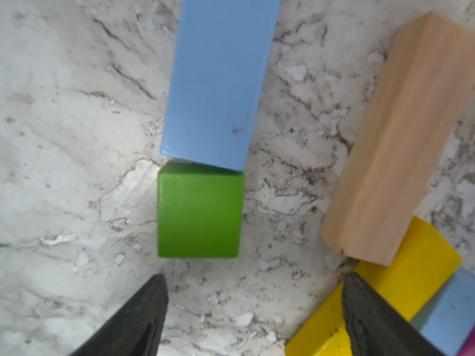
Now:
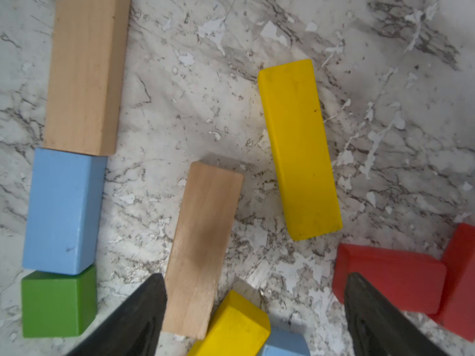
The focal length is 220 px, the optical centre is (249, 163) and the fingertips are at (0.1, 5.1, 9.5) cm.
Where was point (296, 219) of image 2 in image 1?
out of view
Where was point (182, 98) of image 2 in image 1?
out of view
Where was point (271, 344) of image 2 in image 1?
[461, 273]
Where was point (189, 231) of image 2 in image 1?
[406, 119]
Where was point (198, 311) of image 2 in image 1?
[391, 231]
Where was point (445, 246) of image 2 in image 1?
out of view
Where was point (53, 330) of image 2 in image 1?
[204, 247]
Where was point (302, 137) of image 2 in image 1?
out of view
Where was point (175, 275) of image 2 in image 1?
[375, 182]
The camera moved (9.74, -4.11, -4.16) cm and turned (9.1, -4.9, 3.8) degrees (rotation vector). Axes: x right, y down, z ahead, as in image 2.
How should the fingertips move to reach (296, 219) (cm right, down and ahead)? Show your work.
In image 1: out of view, so can't triangulate
Estimated depth ≈ 12.3 cm
Right of the camera = (x − centre x) × depth ÷ focal length = (296 − 249) × 12.3 ÷ 220 = 2.6 cm
Down from the camera = (y − centre y) × depth ÷ focal length = (219 − 163) × 12.3 ÷ 220 = 3.1 cm
From the fingertips = (right, down, depth) − fingertips = (2.6, 3.1, 12.3) − (0.1, 5.1, 9.5) = (2.5, -2.0, 2.8) cm
Between the fingers? no
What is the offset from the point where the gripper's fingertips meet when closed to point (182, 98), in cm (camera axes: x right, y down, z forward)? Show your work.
In image 1: out of view, so can't triangulate
Estimated depth ≈ 13.0 cm
Right of the camera ≈ -3.9 cm
Down from the camera ≈ -3.6 cm
From the fingertips = (right, down, depth) − fingertips = (-3.9, -3.6, 13.0) − (0.1, 5.1, 9.5) = (-4.0, -8.7, 3.5) cm
Between the fingers? no
